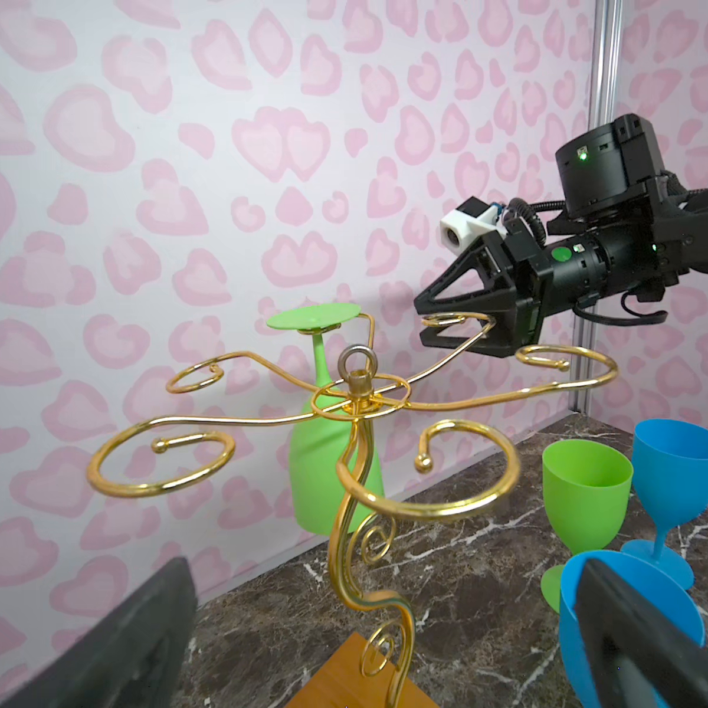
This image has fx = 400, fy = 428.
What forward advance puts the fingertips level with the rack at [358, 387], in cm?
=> 12.1 centimetres
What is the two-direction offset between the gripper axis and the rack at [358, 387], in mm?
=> Left: 13 millimetres and down: 24 millimetres
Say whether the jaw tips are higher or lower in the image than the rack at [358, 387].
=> Lower
